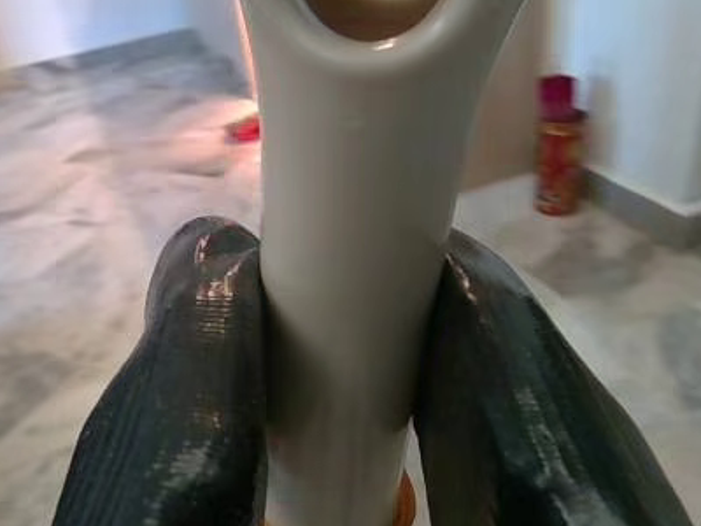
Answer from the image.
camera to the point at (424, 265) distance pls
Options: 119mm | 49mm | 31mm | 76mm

76mm

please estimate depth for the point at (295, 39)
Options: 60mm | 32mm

60mm

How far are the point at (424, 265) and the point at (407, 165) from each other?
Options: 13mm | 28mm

13mm

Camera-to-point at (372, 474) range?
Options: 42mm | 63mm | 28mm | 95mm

95mm

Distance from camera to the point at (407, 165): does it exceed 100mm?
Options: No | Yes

No

